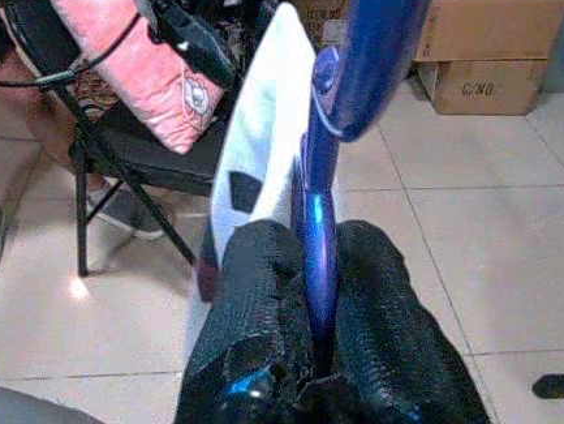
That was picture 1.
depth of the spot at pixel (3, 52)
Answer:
39.7 in
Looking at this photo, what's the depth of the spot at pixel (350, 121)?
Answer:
2.5 in
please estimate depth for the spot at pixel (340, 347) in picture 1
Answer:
2.7 in
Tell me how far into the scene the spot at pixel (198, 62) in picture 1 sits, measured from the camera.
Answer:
12.7 in
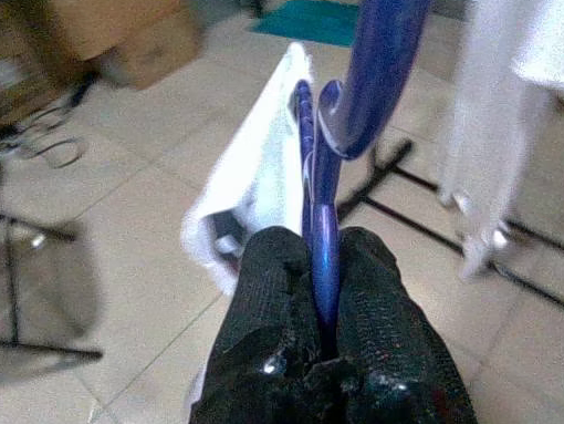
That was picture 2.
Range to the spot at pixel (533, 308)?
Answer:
35.5 in
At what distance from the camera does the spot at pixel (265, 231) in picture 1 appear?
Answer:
3.3 in
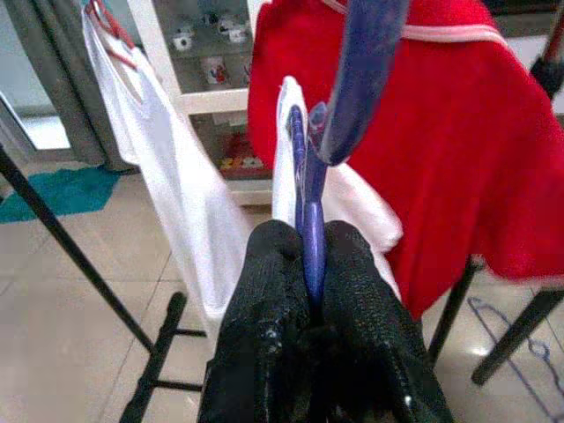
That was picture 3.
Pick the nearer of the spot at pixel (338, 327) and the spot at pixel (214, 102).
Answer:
The spot at pixel (338, 327)
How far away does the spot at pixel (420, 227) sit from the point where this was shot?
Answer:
14.0 in
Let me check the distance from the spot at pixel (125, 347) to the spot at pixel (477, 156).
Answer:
37.1 in
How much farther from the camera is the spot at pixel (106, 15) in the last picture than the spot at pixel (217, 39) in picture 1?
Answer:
2.4 in
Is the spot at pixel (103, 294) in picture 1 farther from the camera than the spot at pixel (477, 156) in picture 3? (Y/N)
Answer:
Y
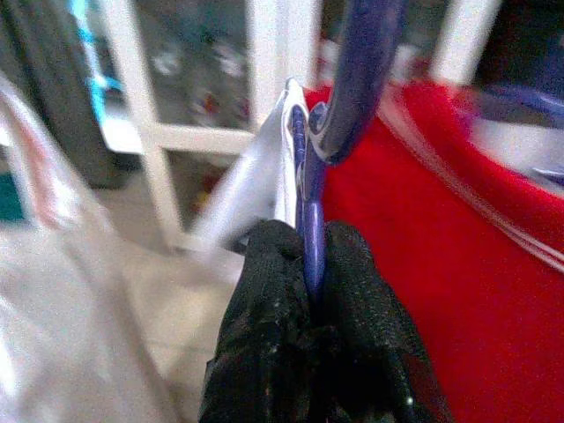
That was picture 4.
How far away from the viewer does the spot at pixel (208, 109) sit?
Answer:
33.1 in
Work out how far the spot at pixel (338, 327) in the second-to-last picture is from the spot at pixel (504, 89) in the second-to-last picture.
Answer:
10.6 in
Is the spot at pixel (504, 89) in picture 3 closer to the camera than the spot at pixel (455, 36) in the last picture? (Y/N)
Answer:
Y
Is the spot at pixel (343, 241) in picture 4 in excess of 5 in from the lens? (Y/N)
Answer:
N
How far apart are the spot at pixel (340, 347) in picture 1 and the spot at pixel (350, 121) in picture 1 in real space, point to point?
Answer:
1.1 in
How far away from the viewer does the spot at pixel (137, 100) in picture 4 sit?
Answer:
31.0 in
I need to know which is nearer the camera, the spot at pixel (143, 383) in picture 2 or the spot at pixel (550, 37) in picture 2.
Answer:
The spot at pixel (550, 37) in picture 2
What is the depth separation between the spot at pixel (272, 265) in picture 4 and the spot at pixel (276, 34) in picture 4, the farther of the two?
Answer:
23.4 in
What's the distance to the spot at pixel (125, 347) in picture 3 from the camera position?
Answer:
36.2 in
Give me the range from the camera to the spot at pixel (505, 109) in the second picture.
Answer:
26.2 in
